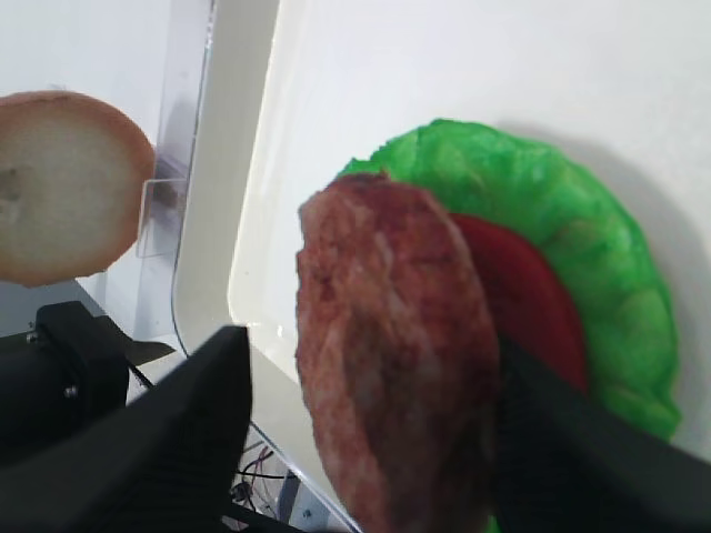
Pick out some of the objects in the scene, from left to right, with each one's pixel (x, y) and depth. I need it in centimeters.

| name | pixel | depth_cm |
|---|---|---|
| bread bun | [74, 169] | 24.9 |
| clear plastic holder | [190, 24] | 26.2 |
| red tomato slice | [528, 303] | 13.0 |
| green lettuce | [594, 248] | 12.7 |
| white tray | [623, 89] | 14.1 |

